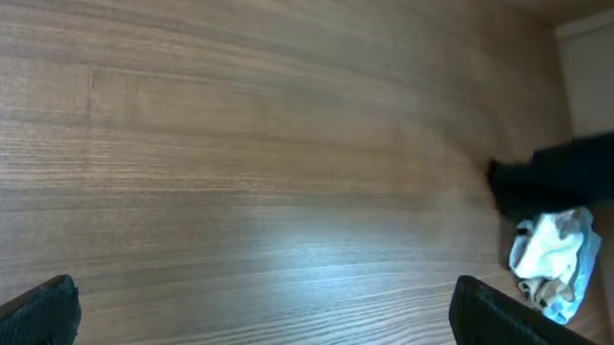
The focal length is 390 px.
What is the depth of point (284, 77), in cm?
43.1
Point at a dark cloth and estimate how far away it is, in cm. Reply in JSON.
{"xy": [588, 171], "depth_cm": 51.1}
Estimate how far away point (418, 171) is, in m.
0.526
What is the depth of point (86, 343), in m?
0.287
